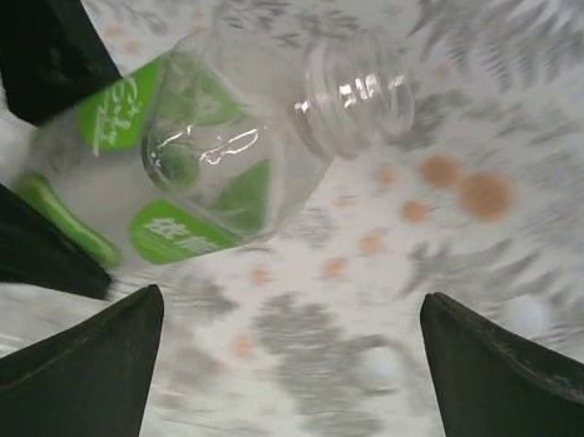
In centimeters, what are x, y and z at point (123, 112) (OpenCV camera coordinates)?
(-5.0, -3.2, 14.8)

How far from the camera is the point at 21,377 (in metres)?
0.079

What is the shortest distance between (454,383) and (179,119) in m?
0.100

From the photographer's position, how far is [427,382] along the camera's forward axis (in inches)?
14.12

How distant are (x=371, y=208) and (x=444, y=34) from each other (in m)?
0.168

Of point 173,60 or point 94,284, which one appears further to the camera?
point 94,284

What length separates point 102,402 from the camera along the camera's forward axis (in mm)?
102

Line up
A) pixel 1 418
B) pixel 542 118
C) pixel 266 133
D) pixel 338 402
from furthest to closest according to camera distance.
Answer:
pixel 542 118 > pixel 338 402 > pixel 266 133 > pixel 1 418

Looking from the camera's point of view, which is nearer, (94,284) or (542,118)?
(94,284)

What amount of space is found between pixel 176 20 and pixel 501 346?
477 mm

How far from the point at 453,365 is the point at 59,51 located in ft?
0.558

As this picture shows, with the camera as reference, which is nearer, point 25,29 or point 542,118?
point 25,29

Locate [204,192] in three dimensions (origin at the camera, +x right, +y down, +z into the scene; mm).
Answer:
(-25, -8, 143)

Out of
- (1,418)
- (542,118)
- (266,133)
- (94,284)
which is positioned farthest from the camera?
(542,118)

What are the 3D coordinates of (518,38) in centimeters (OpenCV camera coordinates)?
(19.1, -15.2, 41.6)

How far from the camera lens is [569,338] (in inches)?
13.69

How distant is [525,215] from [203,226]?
1.002ft

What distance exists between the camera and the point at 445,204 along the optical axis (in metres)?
0.391

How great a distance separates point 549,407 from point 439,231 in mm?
325

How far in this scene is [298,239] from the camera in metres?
0.407

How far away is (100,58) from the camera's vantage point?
7.47 inches

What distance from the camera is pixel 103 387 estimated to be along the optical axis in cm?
10.3

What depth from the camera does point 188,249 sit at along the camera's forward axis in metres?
0.165
